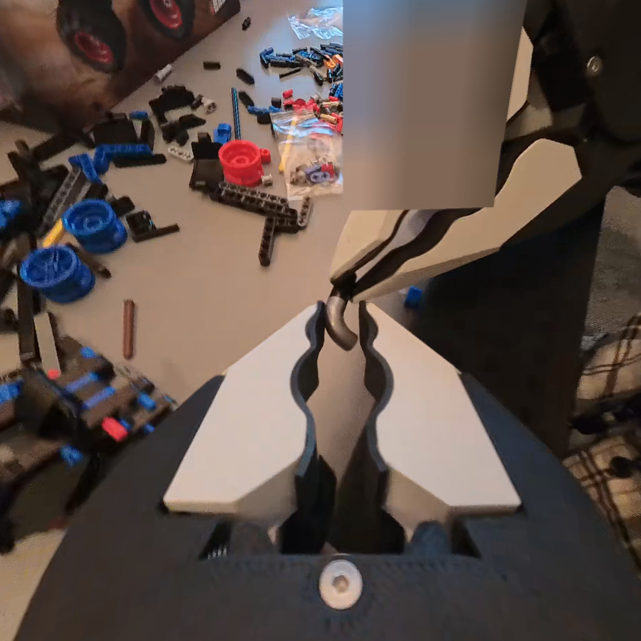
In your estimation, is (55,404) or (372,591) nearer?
(372,591)

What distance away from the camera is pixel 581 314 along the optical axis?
20.5cm

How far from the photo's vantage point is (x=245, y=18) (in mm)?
415

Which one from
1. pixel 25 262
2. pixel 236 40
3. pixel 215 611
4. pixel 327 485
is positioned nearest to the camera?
pixel 215 611

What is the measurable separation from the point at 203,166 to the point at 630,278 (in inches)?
55.57

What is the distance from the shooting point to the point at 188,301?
23.4 cm

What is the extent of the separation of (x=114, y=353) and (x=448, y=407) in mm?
204

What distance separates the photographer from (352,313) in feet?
0.76

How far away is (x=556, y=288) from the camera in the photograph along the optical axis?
0.21 meters

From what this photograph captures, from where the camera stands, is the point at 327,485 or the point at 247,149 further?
the point at 247,149

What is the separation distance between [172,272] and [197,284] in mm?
21

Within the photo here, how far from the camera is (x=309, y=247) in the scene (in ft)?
0.84

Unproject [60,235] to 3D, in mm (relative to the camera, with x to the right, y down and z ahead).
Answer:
(-178, -56, 258)

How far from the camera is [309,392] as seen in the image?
10.8 cm

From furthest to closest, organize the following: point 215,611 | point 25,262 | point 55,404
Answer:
point 25,262, point 55,404, point 215,611

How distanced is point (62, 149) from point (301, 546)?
1.124 feet

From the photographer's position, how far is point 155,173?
0.29 metres

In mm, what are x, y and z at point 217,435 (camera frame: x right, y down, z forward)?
(-22, 26, 77)

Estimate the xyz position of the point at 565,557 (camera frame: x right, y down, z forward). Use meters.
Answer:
(0.039, 0.038, 0.050)

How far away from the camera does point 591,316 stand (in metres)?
1.05

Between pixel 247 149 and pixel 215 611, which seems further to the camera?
pixel 247 149

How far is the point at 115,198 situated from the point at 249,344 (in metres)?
0.15

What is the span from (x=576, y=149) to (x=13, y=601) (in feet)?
0.99
